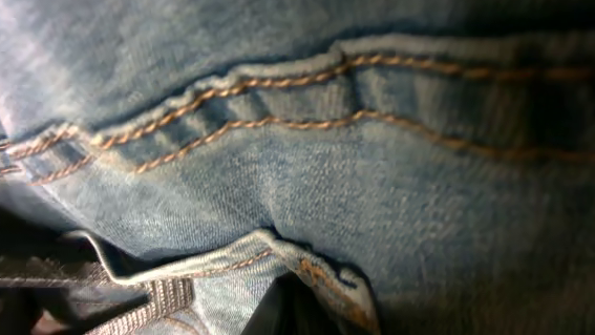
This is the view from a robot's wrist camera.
Can you tell how far point column 299, row 329 is from the camera?
[A] 66 mm
[B] 34 mm
-> [A]
Compare the depth of point column 319, row 308 and point column 9, row 307; which is closer to the camera?
[A] point column 9, row 307
[B] point column 319, row 308
-> [B]
Can you estimate how far point column 299, row 329 is from point column 9, row 307?
[A] 119 mm
[B] 237 mm
[C] 60 mm
-> [A]
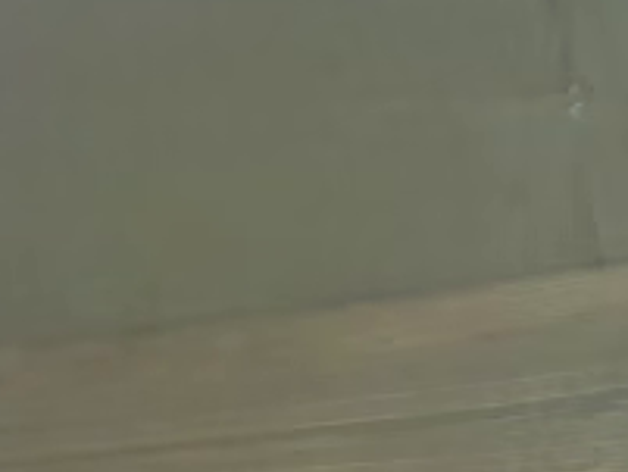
Can you tell how far point column 273, row 301 is from the camera?
[A] 467 mm
[B] 713 mm
[C] 306 mm
[D] 201 mm
-> [B]
Compare the depth of point column 60, row 304 and point column 254, row 89; which is closer to the camera?
[A] point column 254, row 89
[B] point column 60, row 304
-> [A]
Can you estimate how far point column 407, row 229 is from point column 210, row 101?
[A] 146 mm
[B] 71 mm
[C] 303 mm
[D] 628 mm
-> [A]
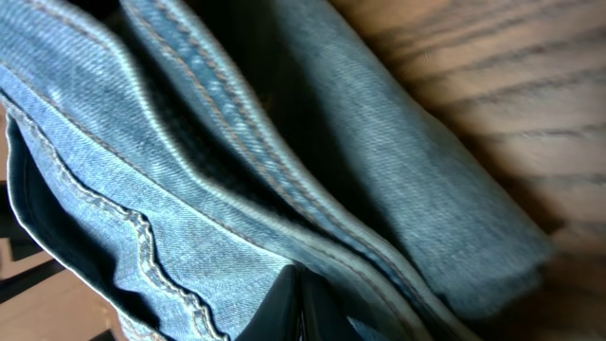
Can you tell how far point column 559, row 276 is from the camera?
[A] 259 mm
[B] 33 mm
[C] 66 mm
[D] 131 mm
-> [C]
Compare the depth of point column 579, row 242 and point column 244, row 252; which is closer to the camera?
[A] point column 244, row 252
[B] point column 579, row 242
-> [B]
Can you estimate how far point column 437, row 293 is from point column 559, row 276?
[A] 13 mm
[B] 7 mm
[C] 25 mm
-> [C]
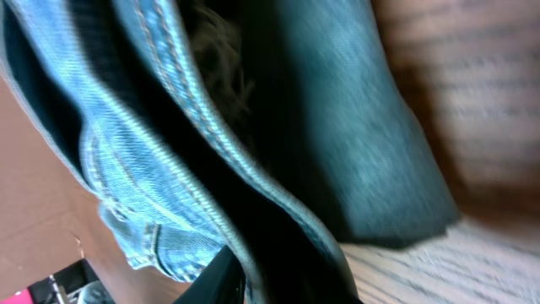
Can you tell how far point column 51, row 188 is from the camera?
[A] 707 mm
[B] 396 mm
-> [A]
Compare the depth of point column 17, row 277 and point column 504, row 75; which is closer to the camera?
[A] point column 504, row 75
[B] point column 17, row 277
-> [A]
Can you estimate how far point column 51, row 188 is from point column 482, row 255?
[A] 1886 mm
[B] 888 mm
-> [B]
